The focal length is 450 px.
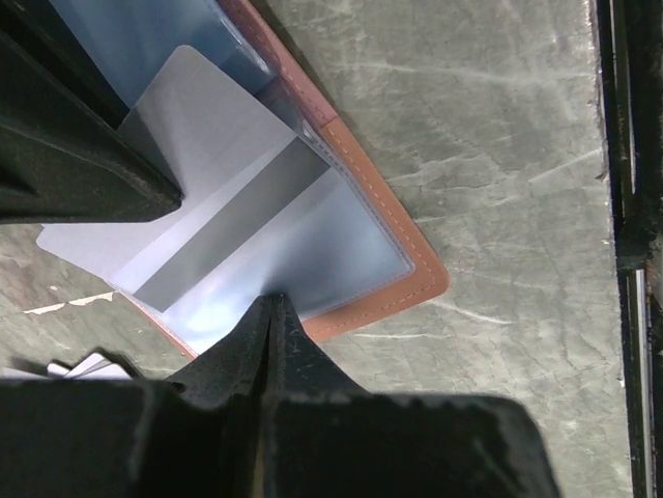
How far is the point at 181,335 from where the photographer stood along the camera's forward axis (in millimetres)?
162

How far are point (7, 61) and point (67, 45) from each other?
1.13 inches

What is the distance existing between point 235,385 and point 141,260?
0.281 feet

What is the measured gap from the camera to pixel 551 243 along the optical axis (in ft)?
0.43

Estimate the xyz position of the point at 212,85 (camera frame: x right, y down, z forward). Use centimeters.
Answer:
(-3.1, -4.2, 11.3)

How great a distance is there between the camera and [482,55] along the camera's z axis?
10.9 centimetres

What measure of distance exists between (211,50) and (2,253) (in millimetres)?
126

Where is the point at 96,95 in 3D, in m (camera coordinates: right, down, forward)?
(-0.057, -0.037, 0.104)

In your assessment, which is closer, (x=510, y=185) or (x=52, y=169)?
(x=52, y=169)

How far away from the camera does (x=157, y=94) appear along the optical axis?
0.375 ft

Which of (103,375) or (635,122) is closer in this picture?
(635,122)

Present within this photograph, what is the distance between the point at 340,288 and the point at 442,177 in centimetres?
4.7

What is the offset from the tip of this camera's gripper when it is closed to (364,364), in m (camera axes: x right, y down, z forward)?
(0.031, 0.023, 0.015)

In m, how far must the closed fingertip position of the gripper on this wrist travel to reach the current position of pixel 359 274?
0.03

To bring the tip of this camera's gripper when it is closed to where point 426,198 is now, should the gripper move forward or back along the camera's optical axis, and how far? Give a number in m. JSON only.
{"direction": "back", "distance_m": 0.019}

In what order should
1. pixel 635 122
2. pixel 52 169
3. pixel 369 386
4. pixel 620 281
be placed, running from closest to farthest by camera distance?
pixel 52 169
pixel 635 122
pixel 620 281
pixel 369 386

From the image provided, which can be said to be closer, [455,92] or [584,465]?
[455,92]

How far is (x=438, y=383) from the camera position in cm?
16.2

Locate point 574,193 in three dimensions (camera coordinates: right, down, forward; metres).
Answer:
(0.063, -0.014, 0.122)

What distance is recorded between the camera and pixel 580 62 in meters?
0.11

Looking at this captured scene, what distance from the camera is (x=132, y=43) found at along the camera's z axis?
11.5 centimetres

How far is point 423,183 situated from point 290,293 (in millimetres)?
54

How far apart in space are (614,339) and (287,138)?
115 mm

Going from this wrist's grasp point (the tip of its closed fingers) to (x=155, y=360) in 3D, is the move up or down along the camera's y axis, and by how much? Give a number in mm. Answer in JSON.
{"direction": "down", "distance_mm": 29}

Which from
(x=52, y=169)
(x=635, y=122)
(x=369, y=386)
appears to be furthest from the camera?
(x=369, y=386)

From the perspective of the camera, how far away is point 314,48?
0.11 metres

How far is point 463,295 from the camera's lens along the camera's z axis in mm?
143
